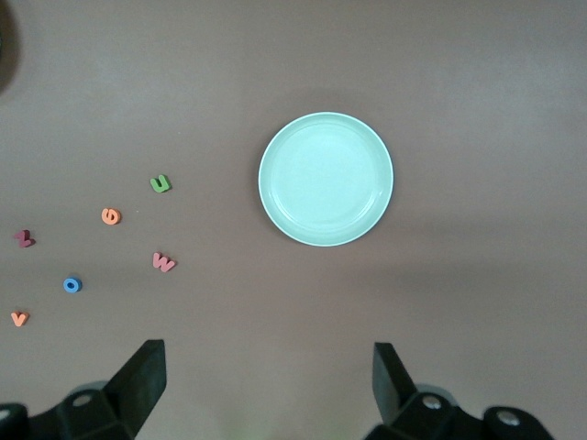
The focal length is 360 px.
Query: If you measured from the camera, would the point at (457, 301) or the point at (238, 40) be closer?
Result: point at (238, 40)
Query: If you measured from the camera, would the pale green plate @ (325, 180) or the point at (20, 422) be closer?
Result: point at (20, 422)
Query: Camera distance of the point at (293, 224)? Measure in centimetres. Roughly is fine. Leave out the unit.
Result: 55
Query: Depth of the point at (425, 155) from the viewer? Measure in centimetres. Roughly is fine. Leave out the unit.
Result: 54
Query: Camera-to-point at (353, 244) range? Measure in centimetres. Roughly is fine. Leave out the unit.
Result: 57
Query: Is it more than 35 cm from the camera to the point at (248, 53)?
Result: yes
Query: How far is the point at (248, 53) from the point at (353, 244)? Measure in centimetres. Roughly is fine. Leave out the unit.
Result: 33
